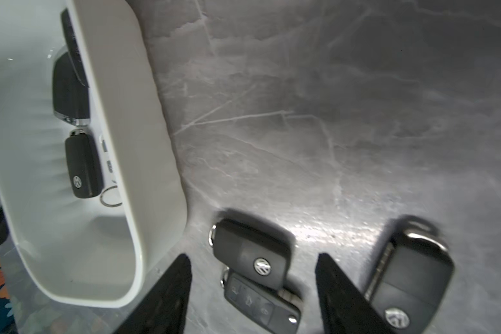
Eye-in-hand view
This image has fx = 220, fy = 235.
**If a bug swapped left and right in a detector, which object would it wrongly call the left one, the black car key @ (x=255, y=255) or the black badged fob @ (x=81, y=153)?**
the black car key

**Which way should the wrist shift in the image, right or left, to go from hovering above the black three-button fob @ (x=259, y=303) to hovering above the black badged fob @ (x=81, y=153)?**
left

